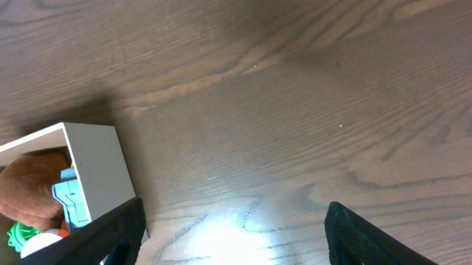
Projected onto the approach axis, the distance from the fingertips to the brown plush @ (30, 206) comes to 16.4 cm.
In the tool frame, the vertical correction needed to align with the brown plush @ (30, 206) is 14.4 cm down.
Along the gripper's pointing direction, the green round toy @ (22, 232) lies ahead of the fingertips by 17.3 cm.
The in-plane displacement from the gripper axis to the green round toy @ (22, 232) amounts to 30.1 cm left and 19.9 cm down.
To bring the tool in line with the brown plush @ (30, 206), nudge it left.
